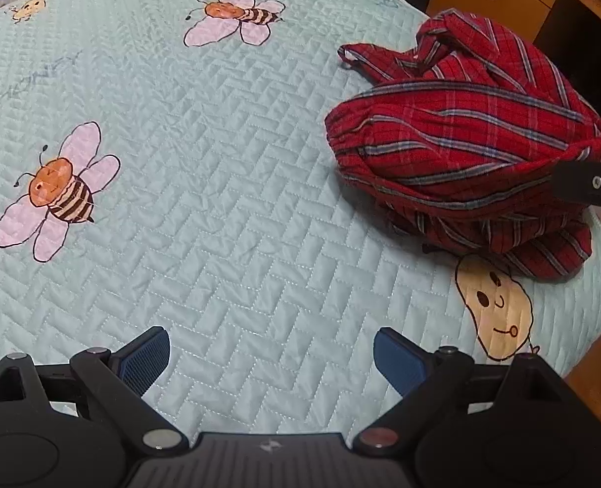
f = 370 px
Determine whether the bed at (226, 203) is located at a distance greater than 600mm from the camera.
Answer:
No.
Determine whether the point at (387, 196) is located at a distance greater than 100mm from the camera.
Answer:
Yes.
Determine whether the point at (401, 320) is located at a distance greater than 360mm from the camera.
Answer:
No.
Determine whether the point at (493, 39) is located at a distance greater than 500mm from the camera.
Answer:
No.
